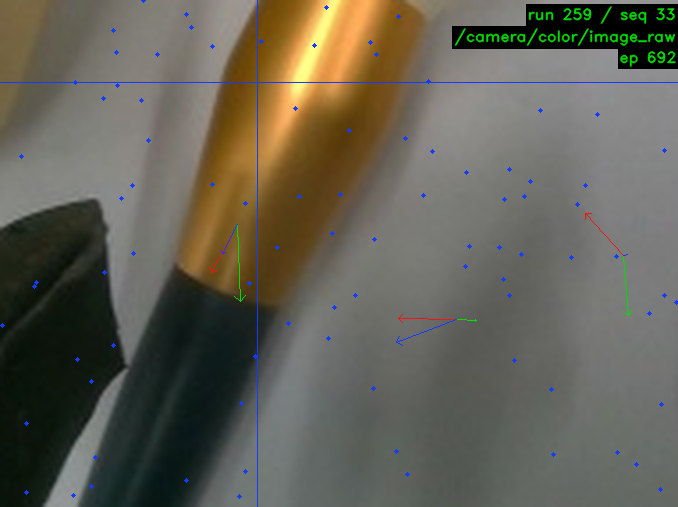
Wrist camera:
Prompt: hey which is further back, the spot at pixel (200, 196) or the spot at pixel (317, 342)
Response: The spot at pixel (317, 342), it's more distant.

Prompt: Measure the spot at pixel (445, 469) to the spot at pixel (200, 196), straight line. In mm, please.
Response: ~59 mm

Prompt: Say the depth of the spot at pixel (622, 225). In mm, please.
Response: Around 123 mm.

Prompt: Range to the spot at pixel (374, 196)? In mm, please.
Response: I'd say 124 mm.

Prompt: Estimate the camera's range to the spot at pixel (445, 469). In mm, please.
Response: Around 126 mm.

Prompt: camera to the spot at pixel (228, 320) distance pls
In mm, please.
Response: The depth is 107 mm.

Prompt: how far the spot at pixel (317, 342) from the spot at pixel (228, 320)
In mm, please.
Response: I get 22 mm.

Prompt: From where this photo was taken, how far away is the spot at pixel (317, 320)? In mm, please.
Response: Maybe 125 mm.

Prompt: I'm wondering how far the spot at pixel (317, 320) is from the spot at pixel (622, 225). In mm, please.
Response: About 51 mm.

